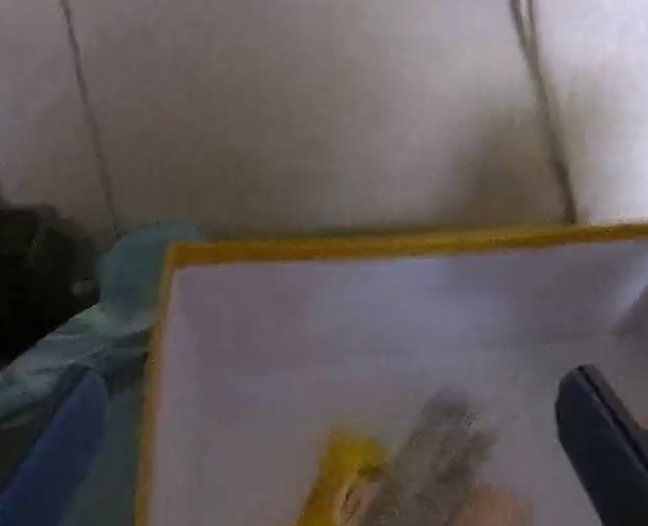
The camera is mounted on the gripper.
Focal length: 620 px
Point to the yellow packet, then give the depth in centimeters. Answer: (330, 496), 30.4 centimeters
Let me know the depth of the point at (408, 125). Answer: 39.0 centimeters
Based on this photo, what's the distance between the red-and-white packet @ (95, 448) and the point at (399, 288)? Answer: Not visible
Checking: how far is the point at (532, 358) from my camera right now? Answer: 40.2 centimeters
